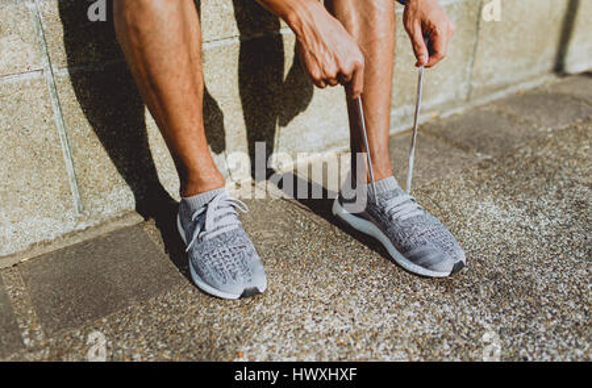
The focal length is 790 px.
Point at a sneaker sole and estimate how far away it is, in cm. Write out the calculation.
Pixel: (387, 242)
Edge pixels: (332, 208), (445, 276)
Size in pixels = sqrt((445 - 332)**2 + (276 - 208)**2) = 132 px
Real size ~ 24.1 cm
Depth = focal length * real size / size in pixels = 790 * 24.1 / 132 = 144.2 cm
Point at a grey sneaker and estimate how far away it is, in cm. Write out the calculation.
Pixel: (405, 230)
Edge pixels: (340, 196), (461, 268)
Size in pixels = sqrt((461 - 340)**2 + (268 - 196)**2) = 141 px
Real size ~ 24.3 cm
Depth = focal length * real size / size in pixels = 790 * 24.3 / 141 = 136.1 cm
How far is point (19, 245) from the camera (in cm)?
141.8
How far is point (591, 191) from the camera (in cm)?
158.6
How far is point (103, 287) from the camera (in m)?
1.327
